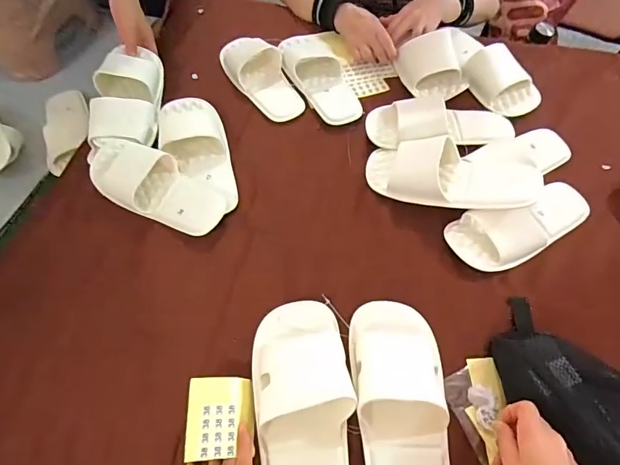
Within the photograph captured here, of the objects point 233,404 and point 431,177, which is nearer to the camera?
point 233,404

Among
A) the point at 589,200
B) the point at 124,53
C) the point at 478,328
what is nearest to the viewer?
the point at 478,328

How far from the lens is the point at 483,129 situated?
69.6cm

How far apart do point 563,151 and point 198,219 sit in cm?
60.7

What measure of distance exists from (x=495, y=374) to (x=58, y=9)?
1048 mm

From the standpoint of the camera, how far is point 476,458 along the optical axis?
0.462 metres

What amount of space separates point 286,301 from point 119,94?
463mm

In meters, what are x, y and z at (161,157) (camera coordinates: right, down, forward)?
(-0.226, -0.115, 0.623)

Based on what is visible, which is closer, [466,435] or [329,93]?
[466,435]

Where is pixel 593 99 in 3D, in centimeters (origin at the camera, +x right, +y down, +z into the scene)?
(52.3, -24.5, 74.3)

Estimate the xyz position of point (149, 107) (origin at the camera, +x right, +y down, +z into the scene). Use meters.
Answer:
(-0.271, -0.211, 0.689)

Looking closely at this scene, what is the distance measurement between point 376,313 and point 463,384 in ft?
0.451

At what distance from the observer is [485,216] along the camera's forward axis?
597 mm

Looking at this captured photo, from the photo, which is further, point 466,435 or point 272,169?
point 272,169

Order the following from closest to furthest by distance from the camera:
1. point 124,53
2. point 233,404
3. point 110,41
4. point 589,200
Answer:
1. point 233,404
2. point 589,200
3. point 124,53
4. point 110,41

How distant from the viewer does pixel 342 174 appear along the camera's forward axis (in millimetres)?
665

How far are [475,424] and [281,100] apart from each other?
0.587 m

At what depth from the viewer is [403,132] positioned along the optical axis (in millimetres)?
665

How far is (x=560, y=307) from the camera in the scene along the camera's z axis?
0.581m

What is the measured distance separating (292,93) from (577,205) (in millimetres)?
505

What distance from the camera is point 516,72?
2.442ft

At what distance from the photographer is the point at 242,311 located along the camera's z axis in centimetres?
54.2

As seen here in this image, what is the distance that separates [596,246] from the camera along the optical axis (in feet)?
1.987
